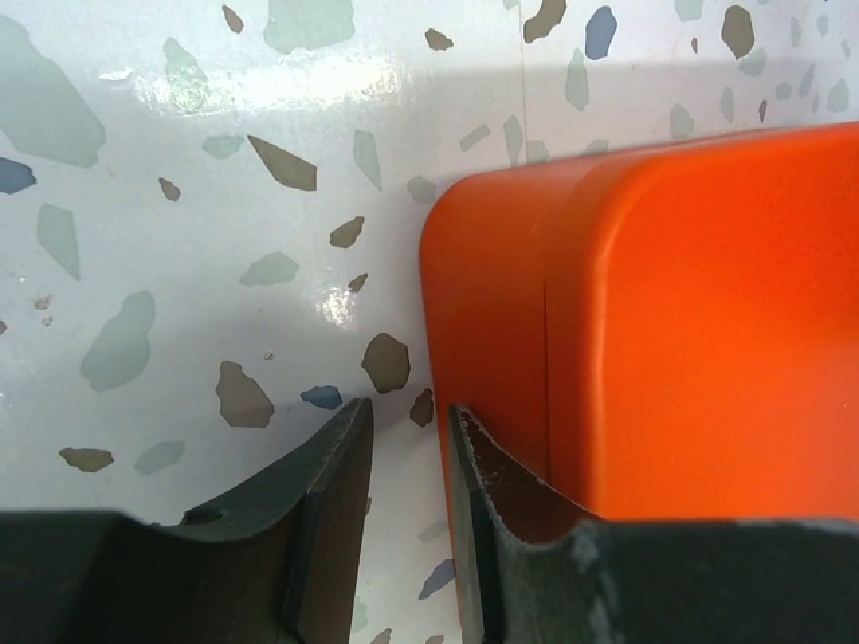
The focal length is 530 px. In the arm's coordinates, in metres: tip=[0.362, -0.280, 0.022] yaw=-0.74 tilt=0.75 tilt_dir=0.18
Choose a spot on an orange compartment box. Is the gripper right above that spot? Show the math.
Orange compartment box: pixel (642, 311)
Spot straight below the gripper: (393, 399)
Error right in the image ≈ 0.024 m
Error up in the image ≈ 0.039 m
Image right, in the arm's axes = (cos(yaw), sin(yaw)) = (cos(-0.74), sin(-0.74)) = (0.738, -0.674)
Image up, in the arm's axes = (-sin(yaw), cos(yaw)) = (0.674, 0.738)
Move = error right × image right + error up × image up = 0.024 × (0.738, -0.674) + 0.039 × (0.674, 0.738) = (0.044, 0.013) m
Goal = tip + move = (0.362, -0.280) + (0.044, 0.013) = (0.406, -0.267) m
Length of the move = √(0.044² + 0.013²) = 0.046 m
Lined up (within 0.02 m)? 0.046 ≥ 0.02, so no
